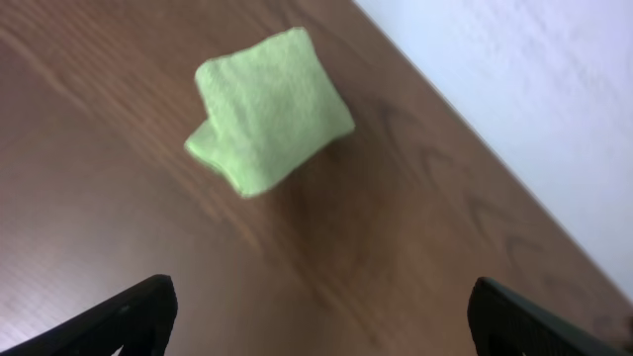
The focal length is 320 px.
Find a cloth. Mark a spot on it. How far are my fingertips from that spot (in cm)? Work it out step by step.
Where the fingertips would meet: at (315, 292), depth ≈ 9.5 cm
Cloth: at (278, 113), depth ≈ 34.7 cm
Forward = object depth - fingertip depth = 34.7 - 9.5 = 25.2 cm
Right of the fingertips ≈ -4.3 cm
Down from the fingertips ≈ -10.4 cm
Straight-line distance = √(forward² + right² + down²) = √(25.2² + (-4.3)² + (-10.4)²) = 27.6 cm
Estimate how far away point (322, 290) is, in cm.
36.6
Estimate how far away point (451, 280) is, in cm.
44.1
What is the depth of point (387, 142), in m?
0.44
